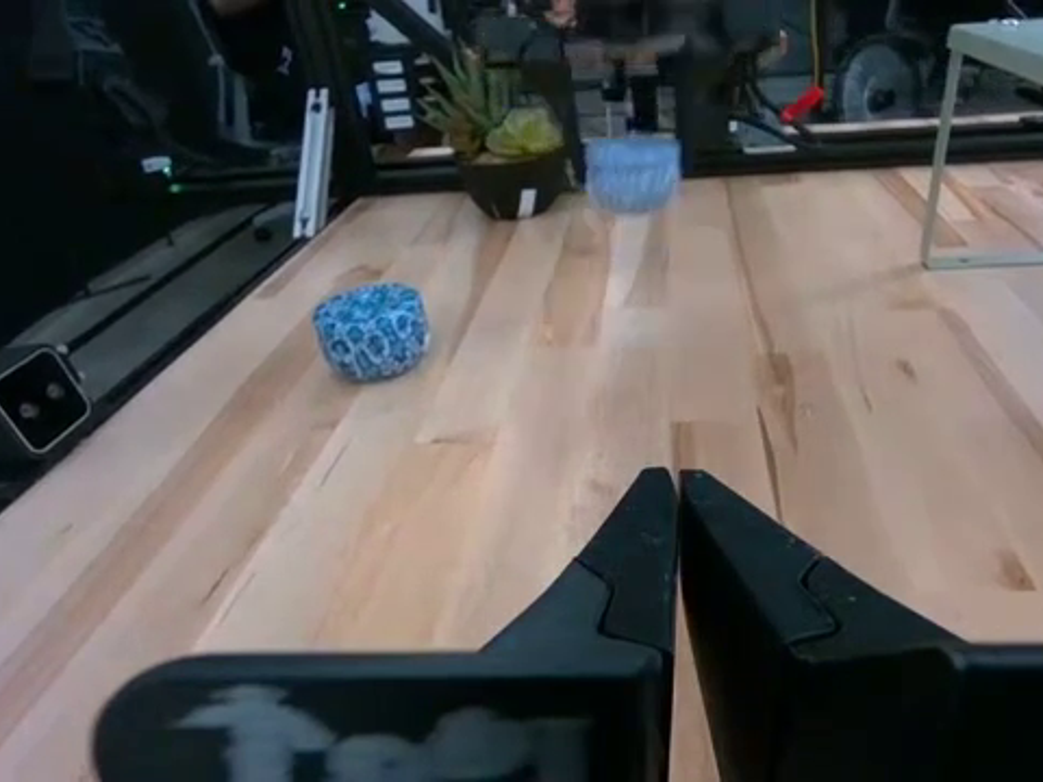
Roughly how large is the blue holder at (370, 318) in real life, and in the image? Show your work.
True size ~ 6.0 cm
Edges: (322, 347), (427, 318)
Size in pixels = sqrt((427 - 322)**2 + (347 - 318)**2) = 109 px
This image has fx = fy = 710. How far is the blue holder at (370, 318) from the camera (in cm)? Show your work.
Distance = focal length * true size / size in pixels = 710 * 6.0 / 109 = 39.1 cm
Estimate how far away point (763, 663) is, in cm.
6.7
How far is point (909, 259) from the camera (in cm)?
50.3
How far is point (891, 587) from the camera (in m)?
0.257
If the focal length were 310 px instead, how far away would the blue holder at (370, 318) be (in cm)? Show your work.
Distance = focal length * true size / size in pixels = 310 * 6.0 / 109 = 17.1 cm
